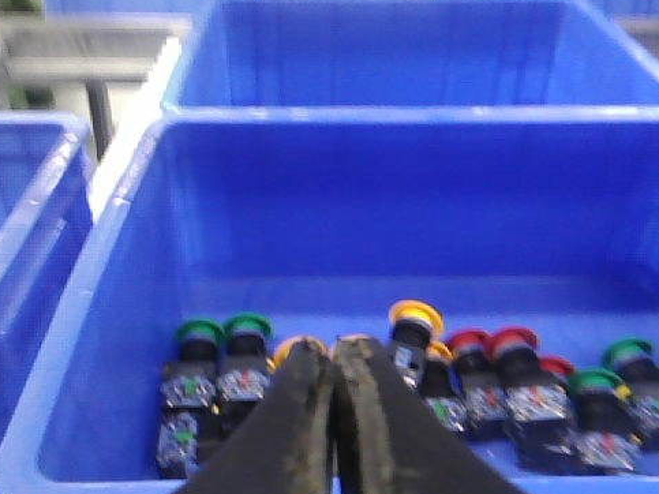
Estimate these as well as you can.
Q1. Give the pixel coordinates of a blue crate. Answer N/A if you can't see it.
A1. (100, 292)

Q2. What's the distance from my viewpoint to the point at (53, 251) (centimetres)? Reply in plain English.
A2. The depth of the point at (53, 251) is 40.6 centimetres.

